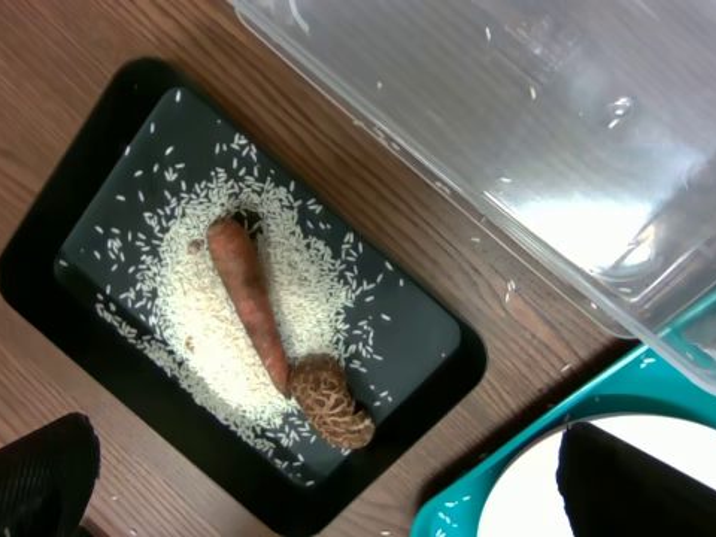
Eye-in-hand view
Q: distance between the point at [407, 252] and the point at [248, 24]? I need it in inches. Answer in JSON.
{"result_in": 6.7}

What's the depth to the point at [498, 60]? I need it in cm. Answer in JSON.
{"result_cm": 28.0}

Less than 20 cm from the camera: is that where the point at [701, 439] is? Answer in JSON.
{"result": false}

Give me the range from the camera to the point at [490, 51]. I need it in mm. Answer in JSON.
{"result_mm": 280}

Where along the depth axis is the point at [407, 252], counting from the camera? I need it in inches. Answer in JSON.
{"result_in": 12.2}

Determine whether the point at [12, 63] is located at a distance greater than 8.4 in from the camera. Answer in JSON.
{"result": true}

